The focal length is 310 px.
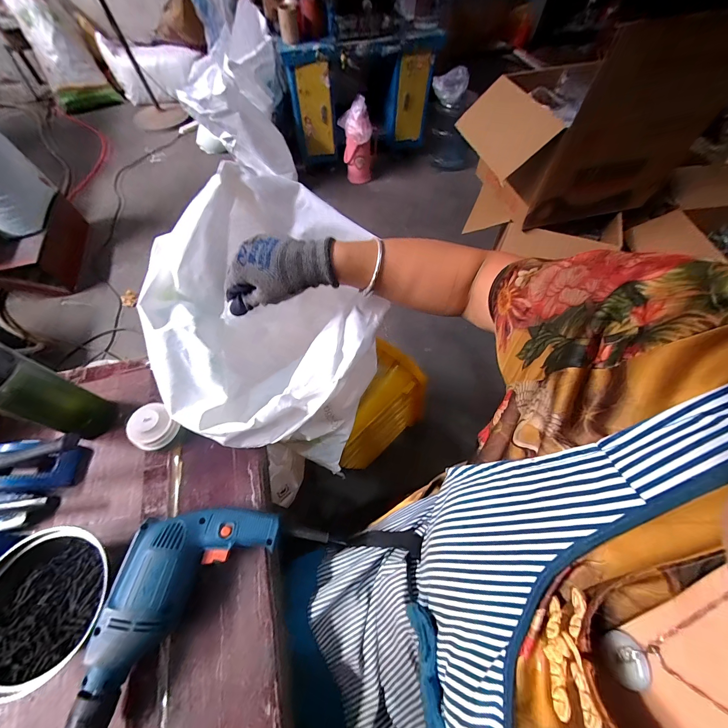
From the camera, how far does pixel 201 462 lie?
0.47 metres

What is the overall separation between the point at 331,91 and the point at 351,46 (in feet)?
0.80

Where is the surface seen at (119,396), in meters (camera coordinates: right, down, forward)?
(-0.425, 0.056, 0.531)

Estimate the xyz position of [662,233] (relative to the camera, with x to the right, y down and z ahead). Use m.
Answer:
(1.302, -0.570, 1.335)

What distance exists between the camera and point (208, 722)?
13.45 inches

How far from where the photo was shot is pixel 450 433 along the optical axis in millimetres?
1204

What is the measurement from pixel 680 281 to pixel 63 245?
8.195 ft

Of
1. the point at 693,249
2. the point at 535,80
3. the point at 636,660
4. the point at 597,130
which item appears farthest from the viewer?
the point at 693,249

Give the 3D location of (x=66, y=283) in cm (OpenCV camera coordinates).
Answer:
(-163.5, -44.0, 168.2)

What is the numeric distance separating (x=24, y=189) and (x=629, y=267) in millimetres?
2481

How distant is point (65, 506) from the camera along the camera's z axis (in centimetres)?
45.4

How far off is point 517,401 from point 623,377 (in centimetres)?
7.9

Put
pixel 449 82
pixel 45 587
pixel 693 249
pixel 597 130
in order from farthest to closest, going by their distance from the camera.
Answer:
1. pixel 449 82
2. pixel 693 249
3. pixel 597 130
4. pixel 45 587

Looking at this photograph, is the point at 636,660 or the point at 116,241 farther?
the point at 116,241

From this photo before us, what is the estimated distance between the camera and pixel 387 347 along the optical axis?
0.65 meters

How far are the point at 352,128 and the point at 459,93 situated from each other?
2.202ft

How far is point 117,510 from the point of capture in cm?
45.1

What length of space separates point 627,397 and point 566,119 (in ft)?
5.12

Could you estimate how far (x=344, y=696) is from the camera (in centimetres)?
40.9

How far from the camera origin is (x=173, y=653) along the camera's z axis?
1.219 feet

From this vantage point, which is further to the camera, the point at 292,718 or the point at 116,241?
the point at 116,241

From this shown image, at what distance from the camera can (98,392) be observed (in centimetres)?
53.5
